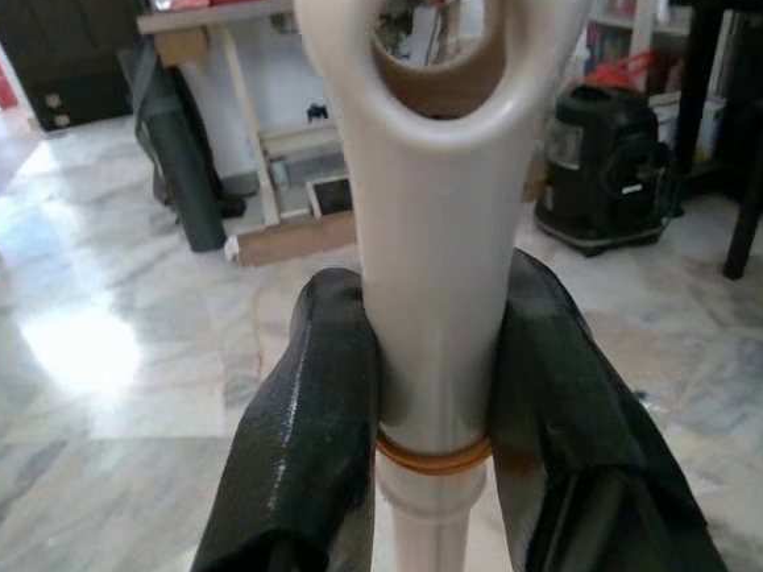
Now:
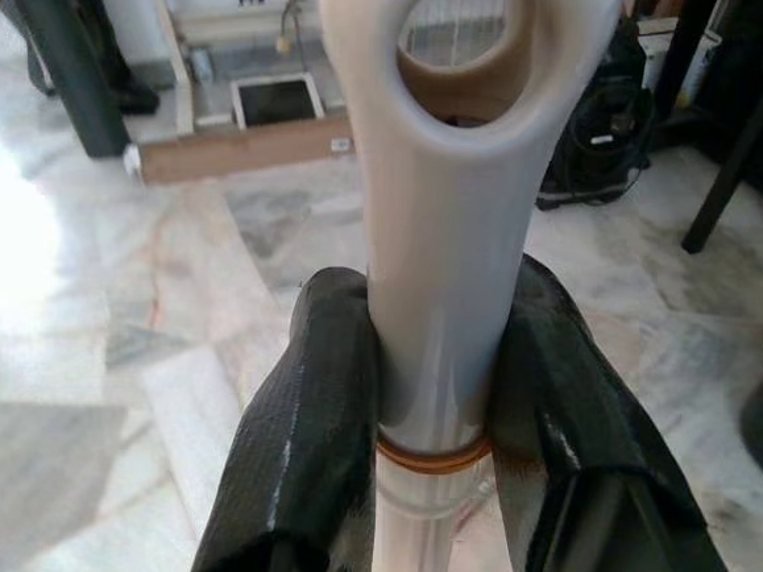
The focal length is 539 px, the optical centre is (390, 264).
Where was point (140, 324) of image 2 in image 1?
[249, 373]
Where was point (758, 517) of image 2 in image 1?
out of view
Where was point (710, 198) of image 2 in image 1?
[739, 226]
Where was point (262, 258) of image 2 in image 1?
hidden
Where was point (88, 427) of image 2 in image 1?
[215, 453]
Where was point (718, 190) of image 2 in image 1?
[744, 222]
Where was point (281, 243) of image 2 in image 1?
hidden
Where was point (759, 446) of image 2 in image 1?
out of view
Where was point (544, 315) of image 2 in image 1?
on the gripper
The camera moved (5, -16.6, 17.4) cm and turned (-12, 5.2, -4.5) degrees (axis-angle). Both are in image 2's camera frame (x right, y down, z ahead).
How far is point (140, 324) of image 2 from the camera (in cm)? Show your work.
Match in image 1: (249, 373)
Lens distortion: small
Without the rotation = (249, 373) rotated by (12, -5.2, 4.5) degrees = (194, 247)
Parallax in y = 247 - 324 = -77 px
Pixels from centre = 247 - 264 = -17 px
Depth = (focal length * move down - pixels from centre * move ahead) / parallax = (539 * (-16.6) - (-17) * 17.4) / (-77) = (-8947.4 - (-295.8)) / (-77) = -8651.6 / (-77) = 112.4 cm
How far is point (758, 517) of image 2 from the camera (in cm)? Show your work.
Match in image 1: out of view, so can't triangulate
Depth ≈ 84.9 cm
